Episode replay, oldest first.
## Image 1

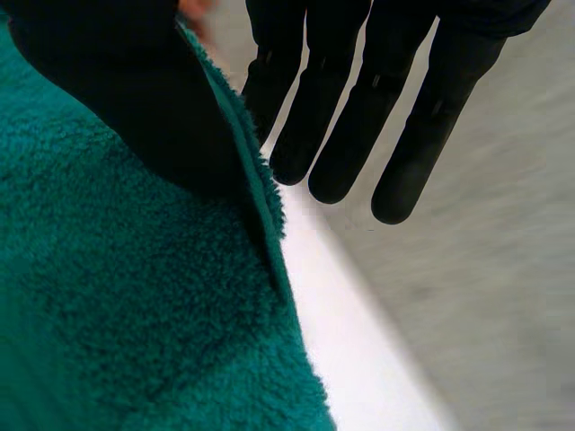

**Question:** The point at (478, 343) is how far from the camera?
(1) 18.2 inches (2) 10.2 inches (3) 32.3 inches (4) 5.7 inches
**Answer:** (1)

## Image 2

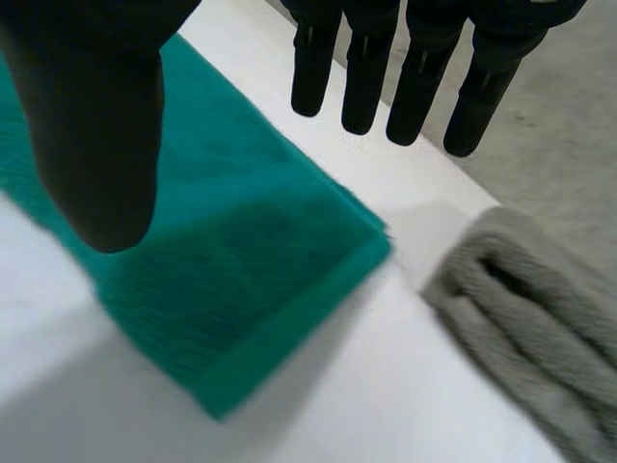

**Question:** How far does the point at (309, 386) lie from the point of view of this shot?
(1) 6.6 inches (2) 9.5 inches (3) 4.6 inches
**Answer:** (1)

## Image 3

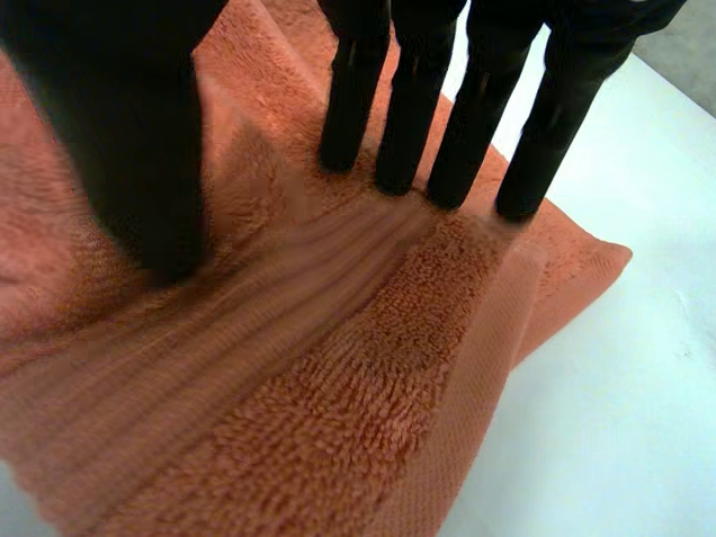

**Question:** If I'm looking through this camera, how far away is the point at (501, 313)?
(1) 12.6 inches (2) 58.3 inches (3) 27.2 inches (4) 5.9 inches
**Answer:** (4)

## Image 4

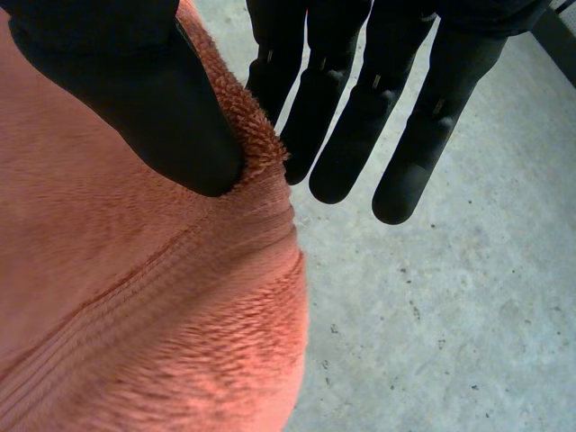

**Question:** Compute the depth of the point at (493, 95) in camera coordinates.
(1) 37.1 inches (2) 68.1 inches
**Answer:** (1)

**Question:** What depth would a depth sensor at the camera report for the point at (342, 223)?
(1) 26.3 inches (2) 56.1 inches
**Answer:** (1)

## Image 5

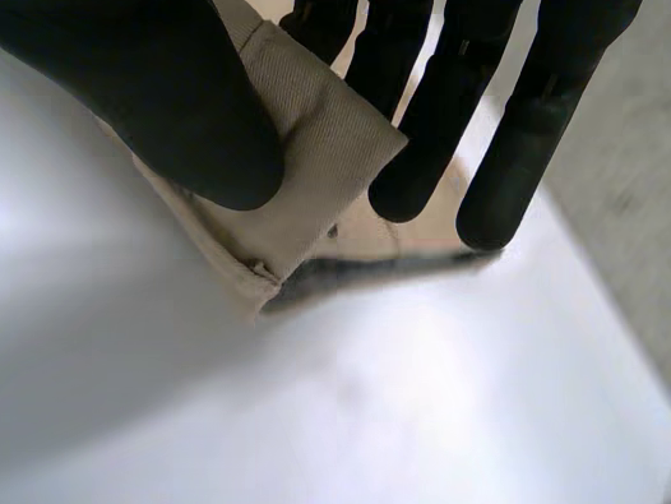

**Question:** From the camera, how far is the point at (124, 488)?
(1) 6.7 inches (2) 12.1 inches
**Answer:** (1)

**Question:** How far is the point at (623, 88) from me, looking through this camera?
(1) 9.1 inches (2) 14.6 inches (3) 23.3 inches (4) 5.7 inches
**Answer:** (3)

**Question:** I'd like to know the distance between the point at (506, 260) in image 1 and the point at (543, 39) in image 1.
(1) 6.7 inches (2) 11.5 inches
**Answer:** (2)

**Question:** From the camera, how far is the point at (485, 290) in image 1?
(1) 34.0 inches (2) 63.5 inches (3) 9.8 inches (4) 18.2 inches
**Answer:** (4)

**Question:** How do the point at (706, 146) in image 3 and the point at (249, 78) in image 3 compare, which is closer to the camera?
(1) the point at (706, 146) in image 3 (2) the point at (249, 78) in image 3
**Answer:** (2)

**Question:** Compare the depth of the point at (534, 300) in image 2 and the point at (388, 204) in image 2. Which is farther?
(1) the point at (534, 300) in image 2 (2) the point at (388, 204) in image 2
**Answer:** (2)

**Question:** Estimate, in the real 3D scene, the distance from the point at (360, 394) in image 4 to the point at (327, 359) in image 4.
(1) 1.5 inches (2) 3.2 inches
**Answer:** (2)

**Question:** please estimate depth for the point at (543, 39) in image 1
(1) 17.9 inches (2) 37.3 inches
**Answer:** (1)

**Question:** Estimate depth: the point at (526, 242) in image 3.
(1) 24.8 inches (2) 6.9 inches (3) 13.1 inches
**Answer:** (2)

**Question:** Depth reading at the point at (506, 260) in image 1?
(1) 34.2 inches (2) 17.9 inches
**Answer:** (2)

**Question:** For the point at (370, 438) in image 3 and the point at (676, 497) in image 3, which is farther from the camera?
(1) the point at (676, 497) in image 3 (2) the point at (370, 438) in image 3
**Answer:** (1)

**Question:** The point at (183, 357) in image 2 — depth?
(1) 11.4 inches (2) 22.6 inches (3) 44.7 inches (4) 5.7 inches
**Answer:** (4)

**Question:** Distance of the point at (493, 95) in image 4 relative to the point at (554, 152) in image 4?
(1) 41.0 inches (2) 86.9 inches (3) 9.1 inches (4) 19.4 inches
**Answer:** (3)

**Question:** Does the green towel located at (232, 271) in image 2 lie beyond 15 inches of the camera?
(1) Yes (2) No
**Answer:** (2)

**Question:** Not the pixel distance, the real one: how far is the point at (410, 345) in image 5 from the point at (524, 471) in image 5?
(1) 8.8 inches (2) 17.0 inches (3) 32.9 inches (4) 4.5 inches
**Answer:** (4)

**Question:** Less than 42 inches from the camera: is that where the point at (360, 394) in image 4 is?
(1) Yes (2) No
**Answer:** (1)

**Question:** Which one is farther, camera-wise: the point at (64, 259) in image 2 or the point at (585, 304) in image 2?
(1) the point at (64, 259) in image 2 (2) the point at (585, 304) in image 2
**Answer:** (2)

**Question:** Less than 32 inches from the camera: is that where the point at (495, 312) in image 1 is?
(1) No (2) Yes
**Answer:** (2)

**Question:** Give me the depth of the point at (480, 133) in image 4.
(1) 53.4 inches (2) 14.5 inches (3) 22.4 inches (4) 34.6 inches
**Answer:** (4)

